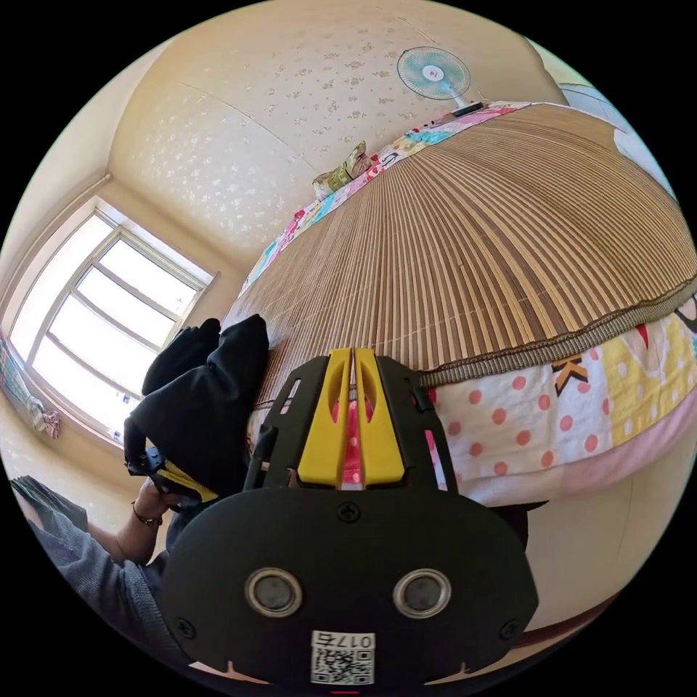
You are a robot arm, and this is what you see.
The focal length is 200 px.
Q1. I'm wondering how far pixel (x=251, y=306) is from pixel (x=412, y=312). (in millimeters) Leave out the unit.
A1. 905

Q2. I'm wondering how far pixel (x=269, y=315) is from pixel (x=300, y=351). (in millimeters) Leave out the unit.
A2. 346

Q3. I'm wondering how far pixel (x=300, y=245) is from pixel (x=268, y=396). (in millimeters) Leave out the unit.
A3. 824

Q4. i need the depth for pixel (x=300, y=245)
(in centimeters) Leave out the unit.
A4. 89.3

